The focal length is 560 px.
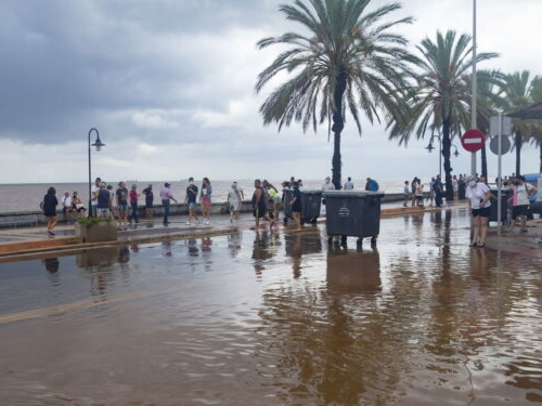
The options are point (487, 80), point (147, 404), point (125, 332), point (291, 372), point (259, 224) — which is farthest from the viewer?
point (487, 80)

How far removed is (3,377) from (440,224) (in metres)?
18.6

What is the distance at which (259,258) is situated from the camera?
12.1m

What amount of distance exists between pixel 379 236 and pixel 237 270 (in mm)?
7650

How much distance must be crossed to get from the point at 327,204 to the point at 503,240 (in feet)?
15.1

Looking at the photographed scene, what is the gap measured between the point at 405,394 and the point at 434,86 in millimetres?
34568

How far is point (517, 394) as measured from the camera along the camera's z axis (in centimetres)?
428

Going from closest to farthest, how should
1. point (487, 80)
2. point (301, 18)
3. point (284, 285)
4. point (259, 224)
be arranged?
point (284, 285) < point (259, 224) < point (301, 18) < point (487, 80)

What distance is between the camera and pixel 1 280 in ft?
31.1

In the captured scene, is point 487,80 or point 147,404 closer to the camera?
point 147,404

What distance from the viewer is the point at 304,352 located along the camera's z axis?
5235 mm

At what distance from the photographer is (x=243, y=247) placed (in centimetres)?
1428

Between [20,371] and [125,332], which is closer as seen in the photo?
[20,371]

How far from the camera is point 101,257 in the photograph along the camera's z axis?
1260 centimetres

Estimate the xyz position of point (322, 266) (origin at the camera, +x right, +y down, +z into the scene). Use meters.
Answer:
(0.97, 1.22, 10.83)

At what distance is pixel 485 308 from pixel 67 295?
5699 millimetres

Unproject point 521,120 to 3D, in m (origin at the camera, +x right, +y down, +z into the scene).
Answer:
(19.05, -6.29, 44.67)

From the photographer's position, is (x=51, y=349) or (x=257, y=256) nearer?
(x=51, y=349)

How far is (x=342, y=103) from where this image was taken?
28.2m

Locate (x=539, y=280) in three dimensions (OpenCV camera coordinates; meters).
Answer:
(4.17, 1.22, 9.16)

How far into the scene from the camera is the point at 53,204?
673 inches

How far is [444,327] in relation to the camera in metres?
6.19

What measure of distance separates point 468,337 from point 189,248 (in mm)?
9368
